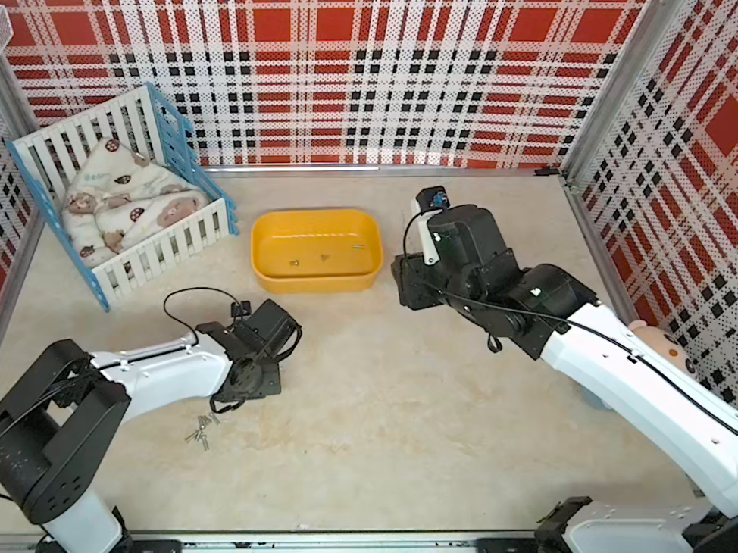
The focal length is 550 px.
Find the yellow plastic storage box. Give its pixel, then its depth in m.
(294, 251), 1.089 m
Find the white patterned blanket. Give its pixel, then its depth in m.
(114, 195), 1.167 m
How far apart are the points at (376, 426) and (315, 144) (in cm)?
64.0
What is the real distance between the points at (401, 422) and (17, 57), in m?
0.960
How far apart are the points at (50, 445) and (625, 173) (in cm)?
110.9
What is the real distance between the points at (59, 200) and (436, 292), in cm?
79.7
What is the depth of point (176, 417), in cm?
90.2
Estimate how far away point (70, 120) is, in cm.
104.5
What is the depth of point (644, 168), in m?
1.040
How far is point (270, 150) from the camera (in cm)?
126.9
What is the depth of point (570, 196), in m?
1.221
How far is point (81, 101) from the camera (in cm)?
115.4
